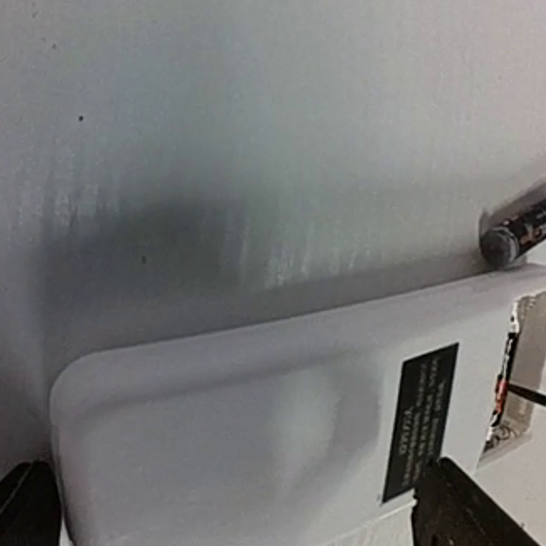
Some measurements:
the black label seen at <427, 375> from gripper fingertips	4.7 cm.
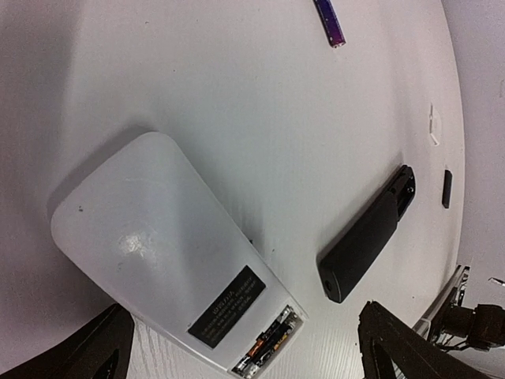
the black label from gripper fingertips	1.3 cm.
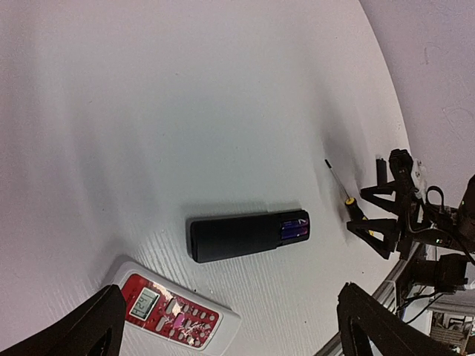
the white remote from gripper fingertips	12.8 cm.
